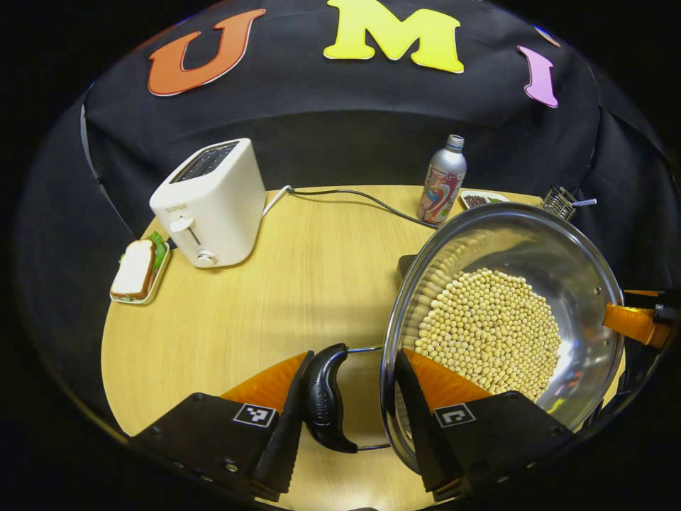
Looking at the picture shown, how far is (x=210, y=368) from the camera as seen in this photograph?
0.753 ft

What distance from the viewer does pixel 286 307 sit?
300 mm

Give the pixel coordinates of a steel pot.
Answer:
(569, 284)

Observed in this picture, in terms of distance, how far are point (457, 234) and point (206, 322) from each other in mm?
337

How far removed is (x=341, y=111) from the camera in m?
0.423

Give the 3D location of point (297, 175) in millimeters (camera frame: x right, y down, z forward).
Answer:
(-114, -233, 548)

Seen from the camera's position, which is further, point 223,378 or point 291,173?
point 291,173

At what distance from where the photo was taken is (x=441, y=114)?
0.429m

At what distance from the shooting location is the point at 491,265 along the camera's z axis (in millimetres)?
202

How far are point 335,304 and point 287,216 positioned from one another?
22.8 centimetres

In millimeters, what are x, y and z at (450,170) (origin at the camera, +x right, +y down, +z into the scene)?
(169, -152, 301)

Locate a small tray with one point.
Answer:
(158, 277)

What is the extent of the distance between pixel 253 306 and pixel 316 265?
11.9 centimetres

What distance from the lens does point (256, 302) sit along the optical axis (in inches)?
11.99

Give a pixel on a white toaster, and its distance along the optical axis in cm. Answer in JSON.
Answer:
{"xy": [215, 202], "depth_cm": 25.4}

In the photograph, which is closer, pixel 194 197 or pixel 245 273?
pixel 194 197

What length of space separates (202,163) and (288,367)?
367mm

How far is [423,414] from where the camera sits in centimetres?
6.6

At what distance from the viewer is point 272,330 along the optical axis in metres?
0.277

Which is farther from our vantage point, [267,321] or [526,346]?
[267,321]
